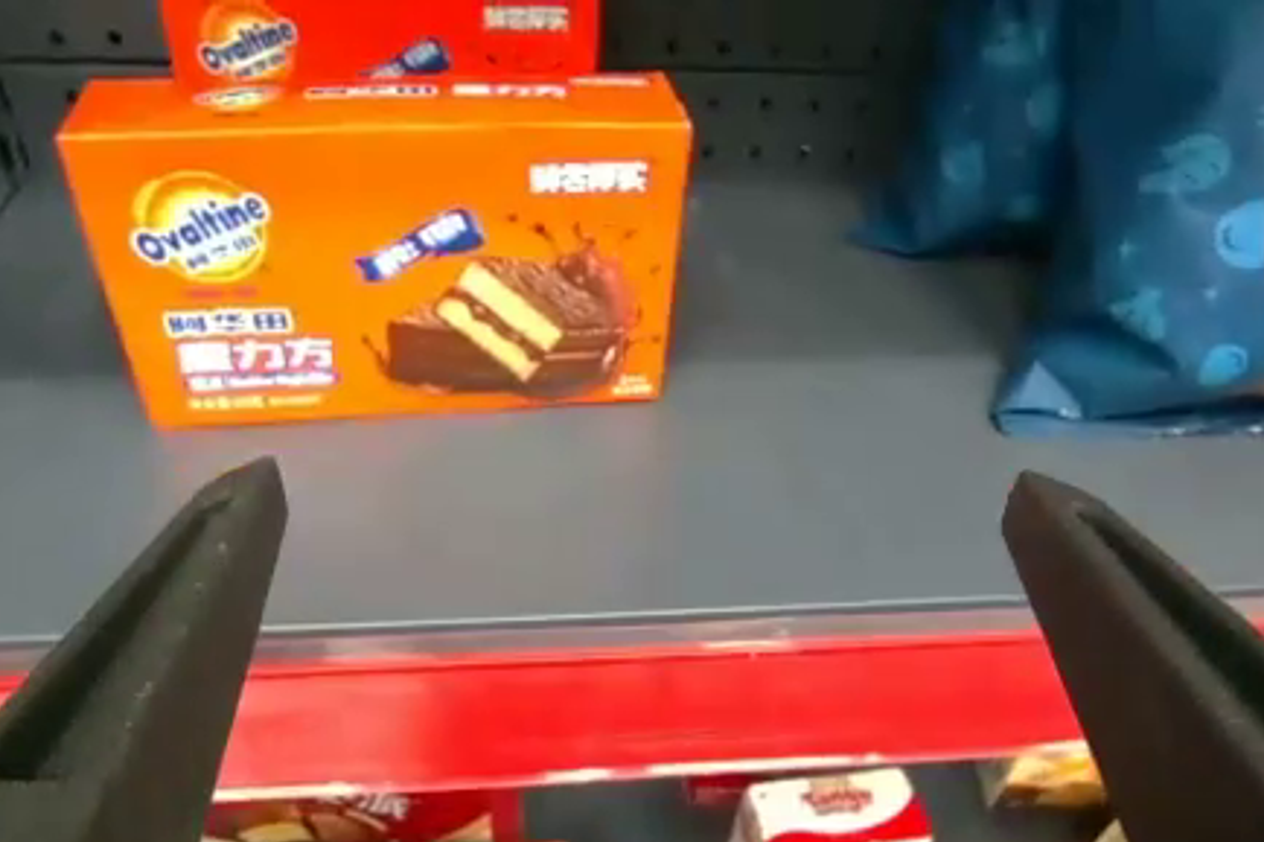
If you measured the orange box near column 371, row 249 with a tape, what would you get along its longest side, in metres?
approximately 0.175 m
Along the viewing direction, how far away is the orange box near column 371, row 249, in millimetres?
approximately 288 mm
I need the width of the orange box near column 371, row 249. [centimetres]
approximately 10.4 cm
